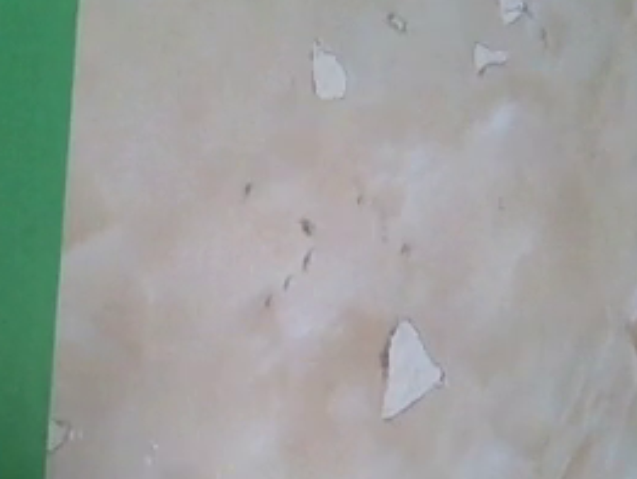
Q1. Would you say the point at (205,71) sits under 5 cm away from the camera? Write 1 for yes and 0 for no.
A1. 0

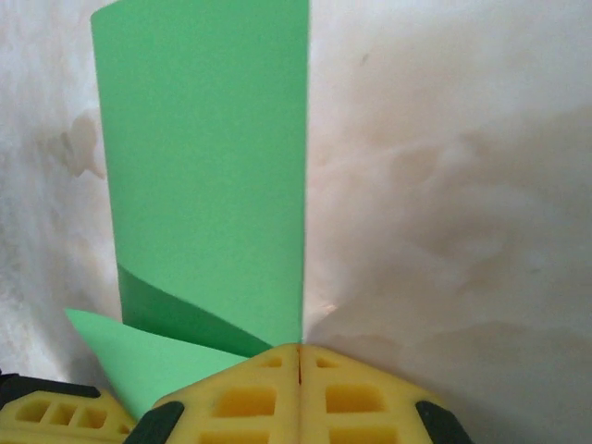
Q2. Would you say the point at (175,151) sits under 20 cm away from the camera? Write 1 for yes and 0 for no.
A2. 1

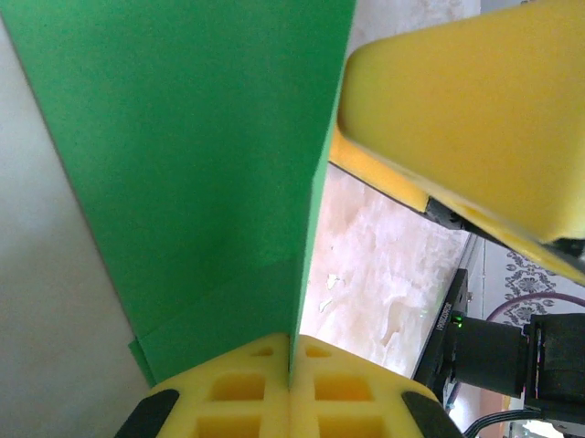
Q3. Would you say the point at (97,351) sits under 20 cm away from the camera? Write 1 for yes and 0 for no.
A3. 1

